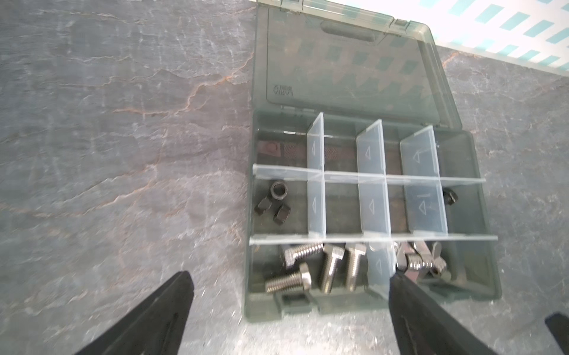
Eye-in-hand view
Input: If you index the photo as a matrix with rows counted from the top, does the small black hex nut located at [281, 215] sit in an earlier row than the hinged lid?
Output: No
Input: Would the hinged lid have a bigger row number than the small black hex nut located at [281, 215] in an image array where row 0 is the top?
Output: No
Input: Suppose the hinged lid is slid to the right in the camera's view while the gripper stays still. Relative to the gripper, is the hinged lid moving toward it or away from it?
Output: Away from it
Input: To approach the hinged lid from its side facing away from the gripper, should you come in from the right or left, in the camera's view?
Output: Right
